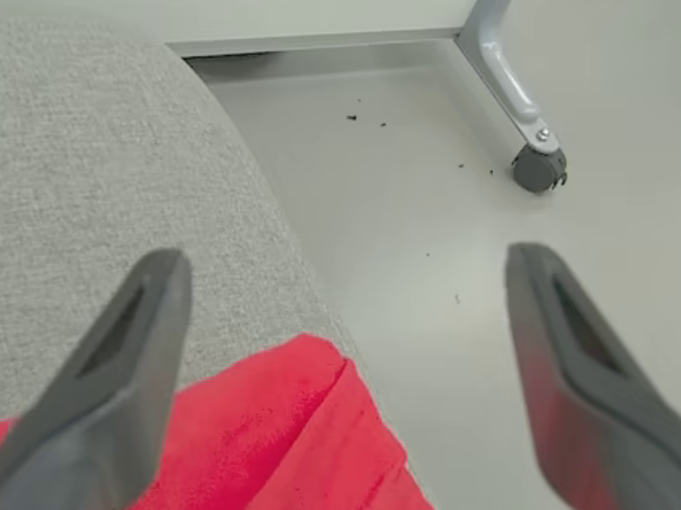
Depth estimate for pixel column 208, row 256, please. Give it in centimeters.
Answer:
Approximately 30 cm
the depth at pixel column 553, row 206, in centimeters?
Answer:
Approximately 106 cm
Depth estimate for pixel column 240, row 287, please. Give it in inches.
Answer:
Approximately 12 in
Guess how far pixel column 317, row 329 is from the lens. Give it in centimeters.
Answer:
Approximately 29 cm
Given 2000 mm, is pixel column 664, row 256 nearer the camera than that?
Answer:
Yep
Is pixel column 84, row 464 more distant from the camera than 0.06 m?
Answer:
Yep
